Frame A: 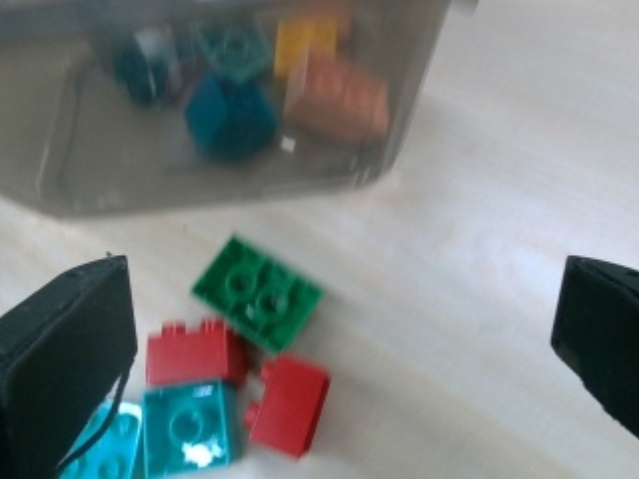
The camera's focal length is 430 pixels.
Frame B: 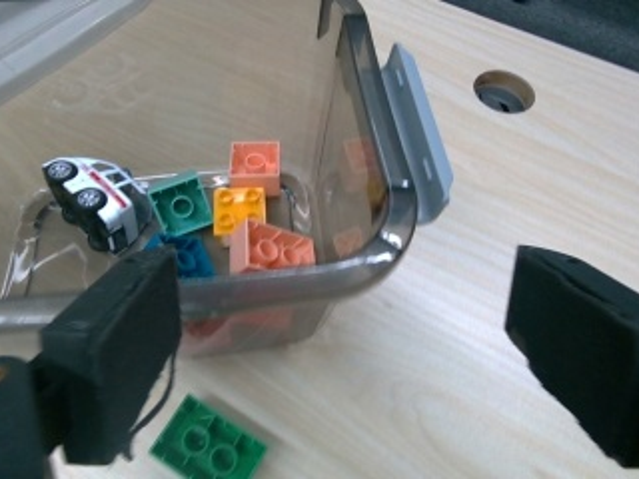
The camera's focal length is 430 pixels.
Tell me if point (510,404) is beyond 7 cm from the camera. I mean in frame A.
Yes
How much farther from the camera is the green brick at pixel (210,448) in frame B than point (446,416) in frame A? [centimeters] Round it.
4
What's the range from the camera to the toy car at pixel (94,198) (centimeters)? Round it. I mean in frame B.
24
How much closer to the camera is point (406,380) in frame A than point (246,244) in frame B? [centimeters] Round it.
6
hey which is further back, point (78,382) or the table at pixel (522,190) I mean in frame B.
table at pixel (522,190)
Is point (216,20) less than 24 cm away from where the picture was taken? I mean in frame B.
No
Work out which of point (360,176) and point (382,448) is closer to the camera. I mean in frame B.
point (360,176)
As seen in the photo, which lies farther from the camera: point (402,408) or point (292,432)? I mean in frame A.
point (402,408)
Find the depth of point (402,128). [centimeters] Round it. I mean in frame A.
19
